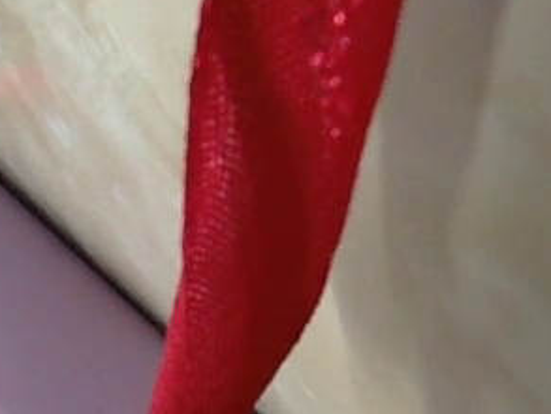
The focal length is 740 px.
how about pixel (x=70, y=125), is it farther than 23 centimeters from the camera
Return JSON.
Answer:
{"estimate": false}
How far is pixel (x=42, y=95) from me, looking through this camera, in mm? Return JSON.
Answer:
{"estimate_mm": 155}
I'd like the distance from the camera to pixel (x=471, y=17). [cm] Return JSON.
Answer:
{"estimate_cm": 5.1}
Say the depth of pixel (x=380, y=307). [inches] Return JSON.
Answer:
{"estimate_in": 3.5}
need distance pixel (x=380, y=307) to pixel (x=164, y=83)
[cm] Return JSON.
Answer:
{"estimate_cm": 4.0}
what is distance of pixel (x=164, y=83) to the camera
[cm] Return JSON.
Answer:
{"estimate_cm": 9.8}
